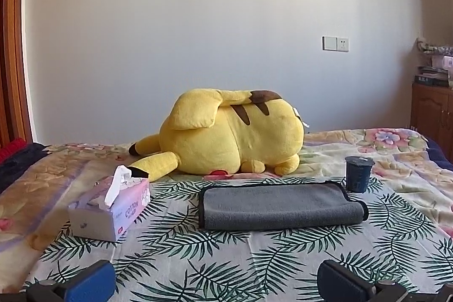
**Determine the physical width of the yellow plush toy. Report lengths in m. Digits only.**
0.217

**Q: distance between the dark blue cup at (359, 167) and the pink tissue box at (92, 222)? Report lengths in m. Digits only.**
0.535

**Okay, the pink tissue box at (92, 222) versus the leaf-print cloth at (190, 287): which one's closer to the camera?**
leaf-print cloth

